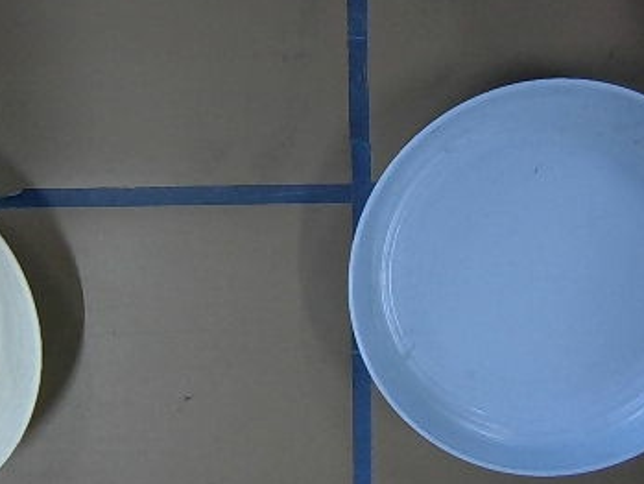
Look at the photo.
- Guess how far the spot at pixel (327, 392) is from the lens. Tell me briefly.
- The camera is separated from the spot at pixel (327, 392) by 46.3 centimetres.
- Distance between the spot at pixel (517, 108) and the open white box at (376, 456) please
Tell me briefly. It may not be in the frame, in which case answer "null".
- null
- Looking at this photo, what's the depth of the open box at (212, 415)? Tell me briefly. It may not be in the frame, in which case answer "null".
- null
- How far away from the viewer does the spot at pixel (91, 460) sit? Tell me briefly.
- The spot at pixel (91, 460) appears at a camera distance of 47.1 centimetres.
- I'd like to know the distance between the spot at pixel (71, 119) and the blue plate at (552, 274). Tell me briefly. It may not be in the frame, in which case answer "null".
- Going straight from the spot at pixel (71, 119) to the blue plate at (552, 274) covers 26.2 centimetres.
